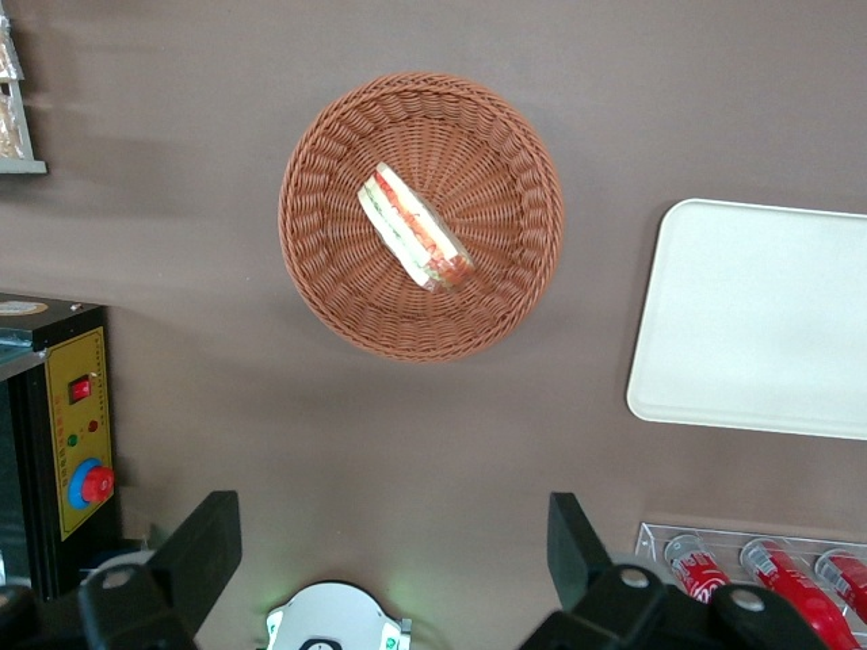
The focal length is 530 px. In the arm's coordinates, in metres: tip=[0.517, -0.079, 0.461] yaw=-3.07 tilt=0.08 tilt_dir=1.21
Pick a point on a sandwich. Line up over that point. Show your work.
Sandwich: pixel (413, 228)
Spot straight below the gripper: (438, 282)
Error right in the image ≈ -0.019 m
Error up in the image ≈ 0.067 m
Image right, in the arm's axes = (cos(yaw), sin(yaw)) = (cos(-3.07), sin(-3.07)) = (-0.997, -0.072)
Image up, in the arm's axes = (-sin(yaw), cos(yaw)) = (0.072, -0.997)
Move = error right × image right + error up × image up = -0.019 × (-0.997, -0.072) + 0.067 × (0.072, -0.997) = (0.024, -0.065) m
New position = tip + move = (0.517, -0.079) + (0.024, -0.065) = (0.541, -0.144) m
Length of the move = √(0.024² + (-0.065)²) = 0.069 m
Lined up before the move (within 0.02 m)? 0.069 ≥ 0.02, so no
